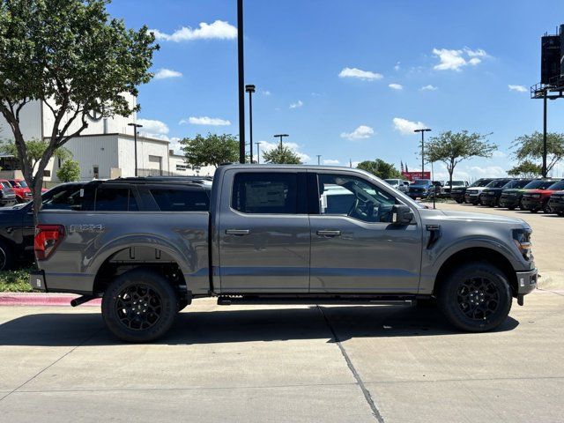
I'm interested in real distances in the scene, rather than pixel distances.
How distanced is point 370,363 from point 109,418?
251 centimetres

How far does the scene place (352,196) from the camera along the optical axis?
613 cm

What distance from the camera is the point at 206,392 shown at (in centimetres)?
450

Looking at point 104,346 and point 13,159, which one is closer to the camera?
point 104,346

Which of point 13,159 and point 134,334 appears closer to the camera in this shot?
point 134,334

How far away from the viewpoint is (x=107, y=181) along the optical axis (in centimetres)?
743

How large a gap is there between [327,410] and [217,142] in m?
46.5

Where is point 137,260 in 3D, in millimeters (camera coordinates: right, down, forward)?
(-1667, 566, 6031)

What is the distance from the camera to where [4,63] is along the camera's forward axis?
9.10 metres

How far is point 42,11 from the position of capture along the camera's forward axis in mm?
9289

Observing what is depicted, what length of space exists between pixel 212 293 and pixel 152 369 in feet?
3.71

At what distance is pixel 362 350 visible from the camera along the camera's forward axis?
5672 mm

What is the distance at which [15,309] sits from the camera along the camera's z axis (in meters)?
7.93

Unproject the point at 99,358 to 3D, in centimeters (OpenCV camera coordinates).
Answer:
(-193, 155, 549)

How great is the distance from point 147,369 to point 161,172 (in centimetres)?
6730

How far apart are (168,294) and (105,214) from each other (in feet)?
3.77

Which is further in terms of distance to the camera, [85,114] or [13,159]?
[13,159]

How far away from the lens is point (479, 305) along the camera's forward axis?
6.12m

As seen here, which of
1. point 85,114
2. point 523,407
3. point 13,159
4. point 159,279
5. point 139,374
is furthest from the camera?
point 13,159

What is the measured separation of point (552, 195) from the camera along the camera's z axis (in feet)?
77.4

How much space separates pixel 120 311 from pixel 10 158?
64.1 m

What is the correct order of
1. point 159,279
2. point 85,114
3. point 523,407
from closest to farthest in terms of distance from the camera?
point 523,407
point 159,279
point 85,114

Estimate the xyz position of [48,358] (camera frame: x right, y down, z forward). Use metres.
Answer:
(-2.48, 1.55, 5.52)
